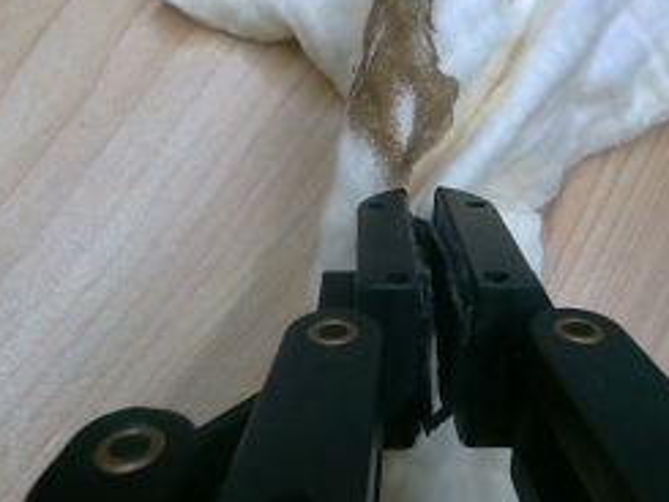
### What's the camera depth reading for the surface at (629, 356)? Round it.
7 cm

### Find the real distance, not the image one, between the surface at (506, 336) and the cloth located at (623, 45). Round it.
10 cm

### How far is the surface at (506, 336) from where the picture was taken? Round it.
8 cm

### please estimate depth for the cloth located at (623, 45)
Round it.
14 cm

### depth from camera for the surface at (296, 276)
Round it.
13 cm

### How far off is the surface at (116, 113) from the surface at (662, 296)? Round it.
14 cm

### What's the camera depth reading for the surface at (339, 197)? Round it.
12 cm

